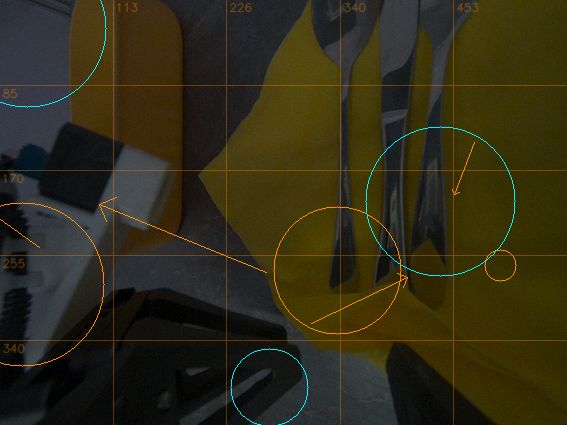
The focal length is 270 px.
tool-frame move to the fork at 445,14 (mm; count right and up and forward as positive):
[76, 103, 70]
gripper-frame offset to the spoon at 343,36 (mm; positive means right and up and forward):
[42, 97, 94]
